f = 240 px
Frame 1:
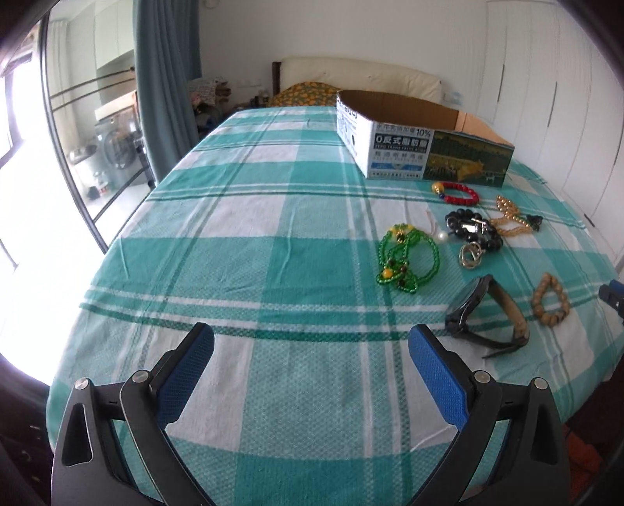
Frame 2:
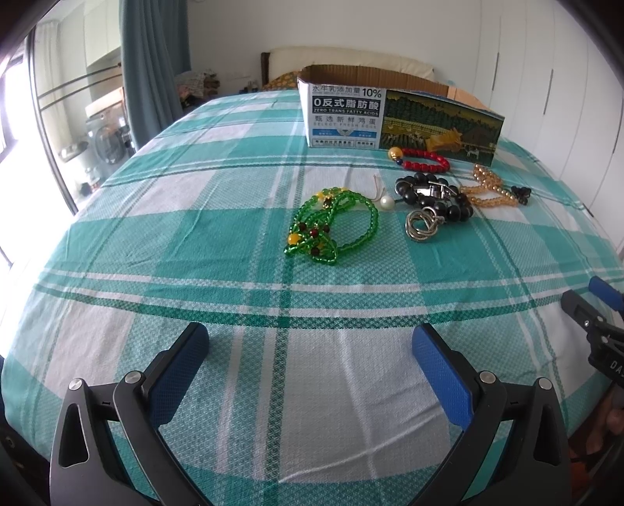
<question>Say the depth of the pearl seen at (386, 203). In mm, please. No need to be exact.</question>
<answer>180 millimeters</answer>
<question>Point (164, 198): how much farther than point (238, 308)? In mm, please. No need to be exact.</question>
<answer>79 millimeters</answer>
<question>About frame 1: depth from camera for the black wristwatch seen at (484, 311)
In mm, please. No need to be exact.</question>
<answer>158 millimeters</answer>
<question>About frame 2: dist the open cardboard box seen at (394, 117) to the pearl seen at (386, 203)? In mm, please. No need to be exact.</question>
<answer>139 millimeters</answer>
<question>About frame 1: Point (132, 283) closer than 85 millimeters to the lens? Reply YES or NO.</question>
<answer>NO</answer>
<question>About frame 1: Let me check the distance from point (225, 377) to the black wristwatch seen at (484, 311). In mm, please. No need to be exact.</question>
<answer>200 millimeters</answer>
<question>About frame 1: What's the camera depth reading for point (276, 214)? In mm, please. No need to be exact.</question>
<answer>244 millimeters</answer>
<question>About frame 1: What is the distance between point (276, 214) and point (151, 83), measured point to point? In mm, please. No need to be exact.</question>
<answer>1737 millimeters</answer>
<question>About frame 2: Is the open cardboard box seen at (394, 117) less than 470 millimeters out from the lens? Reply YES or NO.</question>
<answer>YES</answer>
